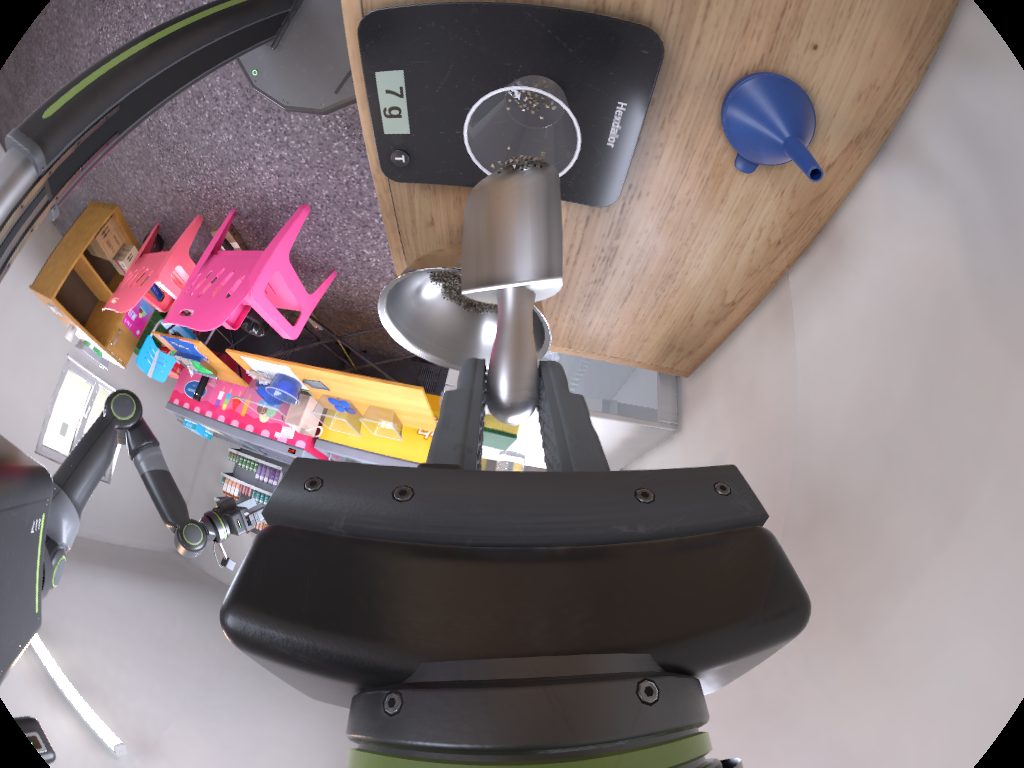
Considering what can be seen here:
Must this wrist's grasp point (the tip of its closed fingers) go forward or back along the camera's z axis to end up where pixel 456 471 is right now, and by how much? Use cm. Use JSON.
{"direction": "back", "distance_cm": 8.8}

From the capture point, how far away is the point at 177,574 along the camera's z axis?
2.646 metres

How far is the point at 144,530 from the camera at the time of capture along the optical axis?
273.1 centimetres

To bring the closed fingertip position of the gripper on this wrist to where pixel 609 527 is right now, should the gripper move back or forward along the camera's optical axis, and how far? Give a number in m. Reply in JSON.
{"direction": "back", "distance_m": 0.100}

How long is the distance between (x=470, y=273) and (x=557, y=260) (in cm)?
4.2

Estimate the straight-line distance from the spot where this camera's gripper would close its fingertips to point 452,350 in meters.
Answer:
0.312

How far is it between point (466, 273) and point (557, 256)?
4.4 centimetres

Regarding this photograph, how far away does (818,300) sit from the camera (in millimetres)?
261

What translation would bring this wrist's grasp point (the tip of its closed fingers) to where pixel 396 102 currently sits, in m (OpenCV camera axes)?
(-0.092, -0.221, 0.053)

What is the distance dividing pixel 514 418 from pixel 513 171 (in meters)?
0.147

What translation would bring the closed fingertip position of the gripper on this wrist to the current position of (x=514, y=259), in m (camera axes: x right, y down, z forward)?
(0.002, -0.061, 0.014)

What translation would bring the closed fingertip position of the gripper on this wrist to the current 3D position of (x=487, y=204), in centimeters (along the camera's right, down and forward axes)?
(-1.3, -9.7, 1.9)

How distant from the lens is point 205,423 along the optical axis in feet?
6.381

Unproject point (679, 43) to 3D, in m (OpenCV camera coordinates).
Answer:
(0.117, -0.238, 0.153)

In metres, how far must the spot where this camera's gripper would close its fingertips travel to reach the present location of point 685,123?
0.250

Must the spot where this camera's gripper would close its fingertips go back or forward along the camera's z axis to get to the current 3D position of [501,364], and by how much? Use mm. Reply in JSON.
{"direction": "back", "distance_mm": 19}

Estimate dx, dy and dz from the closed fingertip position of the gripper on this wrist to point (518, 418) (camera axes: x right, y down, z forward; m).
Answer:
(0.003, 0.016, -0.020)

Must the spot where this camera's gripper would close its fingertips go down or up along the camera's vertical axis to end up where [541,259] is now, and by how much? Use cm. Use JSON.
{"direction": "up", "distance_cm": 5.9}

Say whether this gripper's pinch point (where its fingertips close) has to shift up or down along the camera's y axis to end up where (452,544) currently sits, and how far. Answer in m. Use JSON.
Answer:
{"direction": "down", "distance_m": 0.032}

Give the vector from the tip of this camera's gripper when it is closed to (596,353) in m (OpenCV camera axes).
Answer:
(0.129, -0.044, 0.376)
